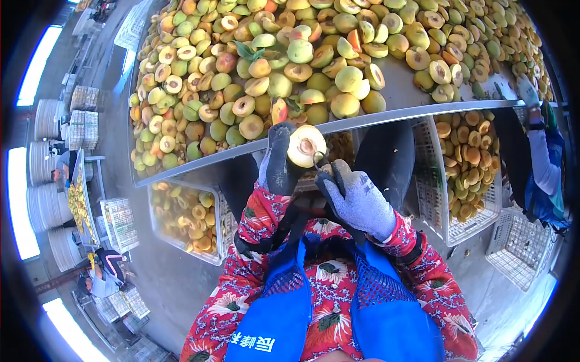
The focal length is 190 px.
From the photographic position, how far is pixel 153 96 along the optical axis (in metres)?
0.405

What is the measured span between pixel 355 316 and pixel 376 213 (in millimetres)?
148

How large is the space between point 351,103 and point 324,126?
0.078m

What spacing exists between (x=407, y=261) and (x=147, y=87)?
0.826m

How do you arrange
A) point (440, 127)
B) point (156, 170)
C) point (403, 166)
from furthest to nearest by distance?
point (156, 170) → point (440, 127) → point (403, 166)

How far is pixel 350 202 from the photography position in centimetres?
24.7

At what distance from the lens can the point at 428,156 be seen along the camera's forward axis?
54.1cm

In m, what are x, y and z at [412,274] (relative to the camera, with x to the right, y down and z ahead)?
(0.226, 0.191, 0.259)

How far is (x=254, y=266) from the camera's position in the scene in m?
0.318

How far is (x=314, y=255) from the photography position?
0.378 meters

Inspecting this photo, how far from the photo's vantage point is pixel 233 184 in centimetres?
50.3

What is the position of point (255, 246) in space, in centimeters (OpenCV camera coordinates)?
(-6.8, 13.1, 31.0)

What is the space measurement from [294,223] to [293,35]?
473 millimetres

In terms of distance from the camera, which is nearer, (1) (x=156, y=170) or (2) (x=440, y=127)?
(2) (x=440, y=127)

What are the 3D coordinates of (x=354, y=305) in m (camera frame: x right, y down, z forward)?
(0.084, 0.180, 0.197)

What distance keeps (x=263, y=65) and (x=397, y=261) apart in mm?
494

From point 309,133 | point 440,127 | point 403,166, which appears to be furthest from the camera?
point 440,127

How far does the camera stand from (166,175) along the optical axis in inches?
19.27

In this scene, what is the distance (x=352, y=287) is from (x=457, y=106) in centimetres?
45.3

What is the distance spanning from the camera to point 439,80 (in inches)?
11.69

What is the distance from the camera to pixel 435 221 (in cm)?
56.4

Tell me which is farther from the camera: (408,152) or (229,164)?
(229,164)

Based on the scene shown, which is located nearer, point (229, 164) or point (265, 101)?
point (265, 101)
